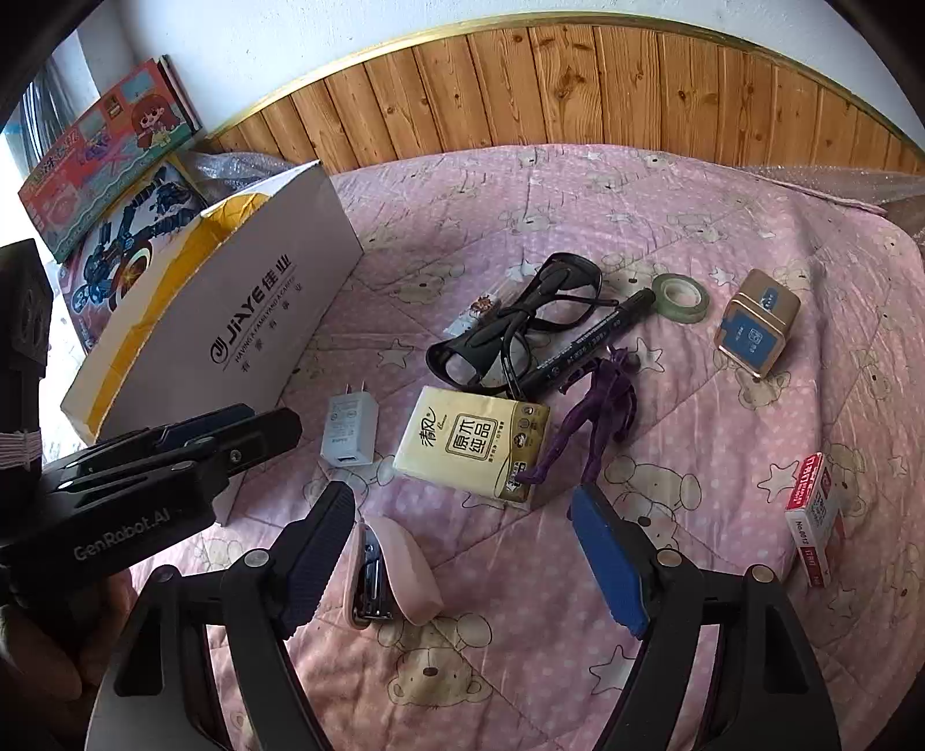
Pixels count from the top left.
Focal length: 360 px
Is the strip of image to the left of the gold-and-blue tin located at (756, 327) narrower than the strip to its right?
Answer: no
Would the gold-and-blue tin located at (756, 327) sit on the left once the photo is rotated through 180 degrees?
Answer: yes
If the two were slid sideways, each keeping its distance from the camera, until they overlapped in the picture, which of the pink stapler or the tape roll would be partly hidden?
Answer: the tape roll
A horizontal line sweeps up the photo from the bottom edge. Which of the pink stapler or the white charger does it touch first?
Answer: the pink stapler
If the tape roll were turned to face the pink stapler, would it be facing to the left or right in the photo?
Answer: left
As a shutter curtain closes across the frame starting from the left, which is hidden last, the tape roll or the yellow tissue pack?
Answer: the tape roll
